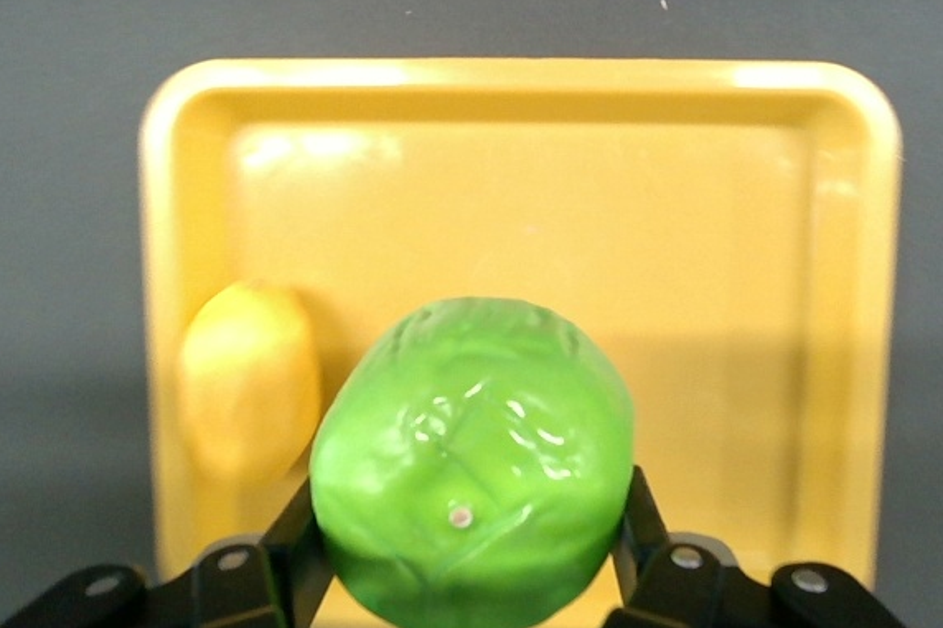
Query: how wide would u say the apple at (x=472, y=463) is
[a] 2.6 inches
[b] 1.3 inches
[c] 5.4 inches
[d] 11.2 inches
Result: a
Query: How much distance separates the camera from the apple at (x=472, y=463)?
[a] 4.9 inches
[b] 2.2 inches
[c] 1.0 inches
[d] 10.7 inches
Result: a
